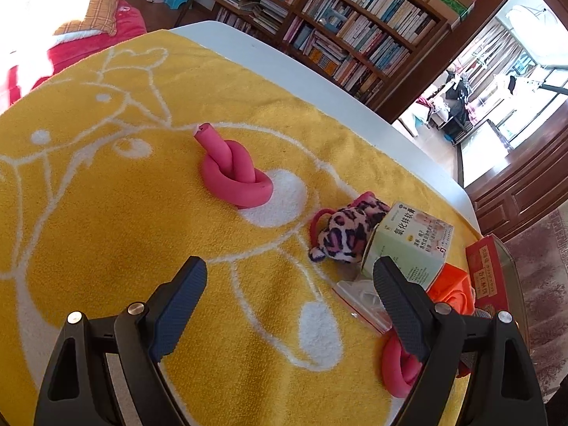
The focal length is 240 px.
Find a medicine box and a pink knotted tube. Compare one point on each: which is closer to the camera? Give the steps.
Medicine box: pixel (407, 250), depth ≈ 13.0 cm
Pink knotted tube: pixel (235, 175), depth ≈ 17.6 cm
Comparison: 13.0 < 17.6
Answer: medicine box
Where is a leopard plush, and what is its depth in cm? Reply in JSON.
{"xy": [345, 230], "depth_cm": 17.2}
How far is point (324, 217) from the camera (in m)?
0.212
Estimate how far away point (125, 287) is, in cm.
10.8
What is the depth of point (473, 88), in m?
3.246
